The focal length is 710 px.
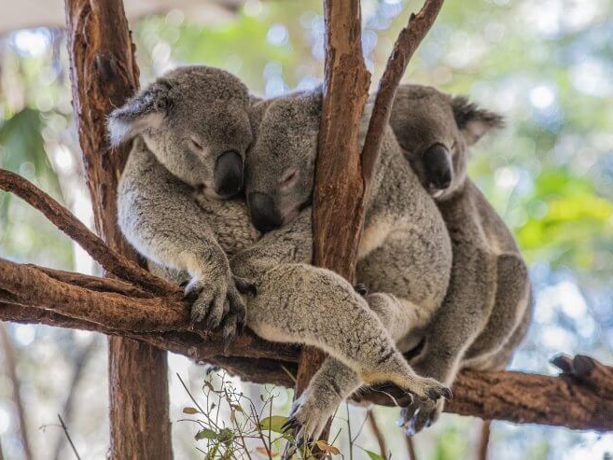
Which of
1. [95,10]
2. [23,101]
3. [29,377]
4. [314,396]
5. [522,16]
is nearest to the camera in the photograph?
[314,396]

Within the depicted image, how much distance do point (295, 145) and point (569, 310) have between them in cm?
581

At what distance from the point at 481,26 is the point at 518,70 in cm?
148

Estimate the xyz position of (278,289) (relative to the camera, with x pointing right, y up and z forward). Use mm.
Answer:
(-106, -226, 2690)

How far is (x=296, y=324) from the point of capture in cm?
263

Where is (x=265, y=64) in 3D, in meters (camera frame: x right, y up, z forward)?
(-0.65, 2.63, 11.33)

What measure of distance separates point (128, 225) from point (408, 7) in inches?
393

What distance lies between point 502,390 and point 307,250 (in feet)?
4.62

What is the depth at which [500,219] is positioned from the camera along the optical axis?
4.26 metres

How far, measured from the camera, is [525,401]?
360 cm

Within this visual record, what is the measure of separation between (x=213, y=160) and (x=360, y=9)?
89 centimetres

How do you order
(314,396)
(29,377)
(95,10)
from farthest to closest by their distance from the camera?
1. (29,377)
2. (95,10)
3. (314,396)

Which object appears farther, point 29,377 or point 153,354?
point 29,377

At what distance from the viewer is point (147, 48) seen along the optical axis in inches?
397

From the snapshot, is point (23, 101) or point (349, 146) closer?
point (349, 146)

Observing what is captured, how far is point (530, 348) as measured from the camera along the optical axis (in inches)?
304

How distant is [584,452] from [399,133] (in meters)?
2.23

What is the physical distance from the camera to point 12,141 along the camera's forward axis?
16.6 feet

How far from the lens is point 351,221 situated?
2.82 metres

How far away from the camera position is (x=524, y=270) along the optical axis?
3834mm

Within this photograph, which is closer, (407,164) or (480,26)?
(407,164)

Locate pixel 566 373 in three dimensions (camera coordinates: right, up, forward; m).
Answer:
(1.38, -0.76, 3.75)

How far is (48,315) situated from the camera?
234 cm
